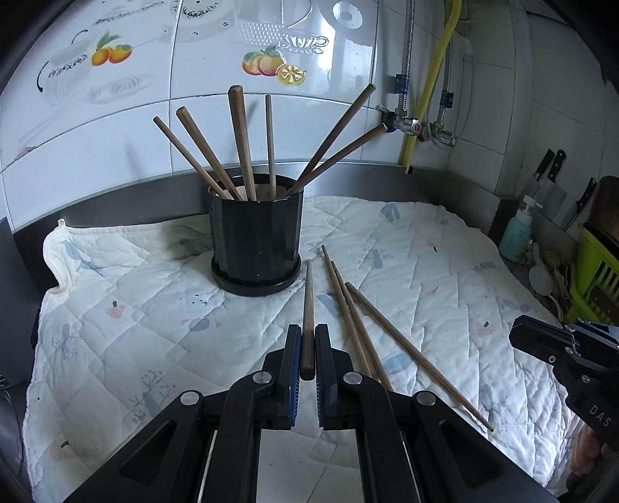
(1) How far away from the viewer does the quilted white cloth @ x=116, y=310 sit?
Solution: ~0.209m
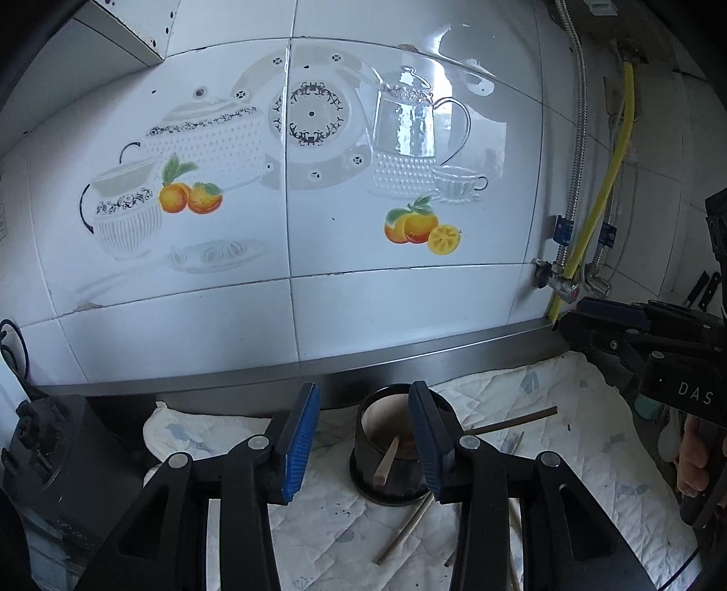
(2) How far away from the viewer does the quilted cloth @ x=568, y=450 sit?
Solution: ~0.315m
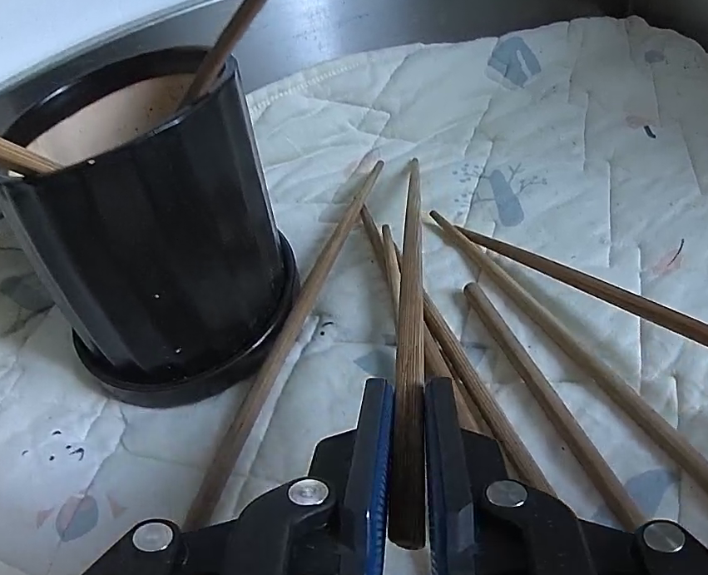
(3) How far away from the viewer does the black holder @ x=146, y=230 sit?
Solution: ~0.153m
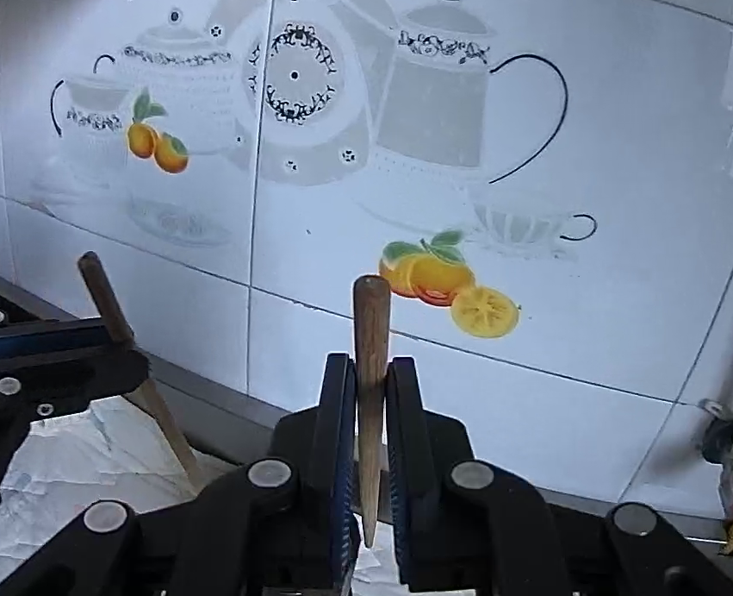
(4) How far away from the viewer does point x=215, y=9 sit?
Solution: ~0.317m
